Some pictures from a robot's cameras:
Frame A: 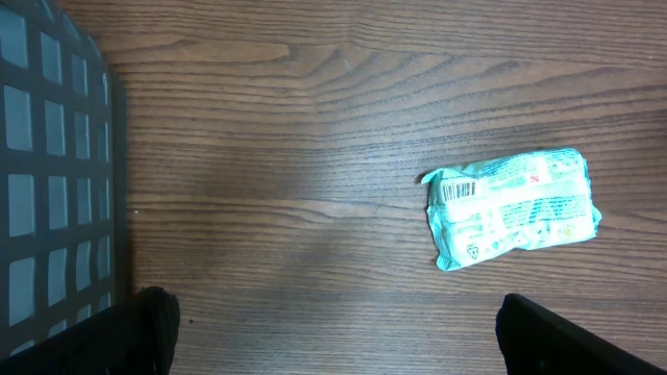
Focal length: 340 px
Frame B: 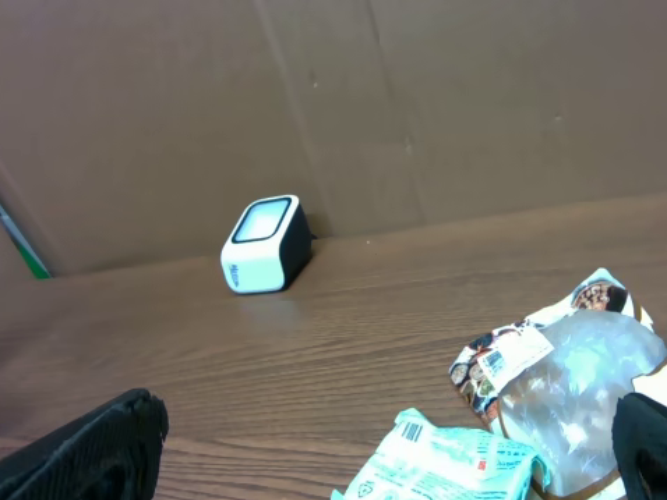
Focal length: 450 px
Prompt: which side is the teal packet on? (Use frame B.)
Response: right

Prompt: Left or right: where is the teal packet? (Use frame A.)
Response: right

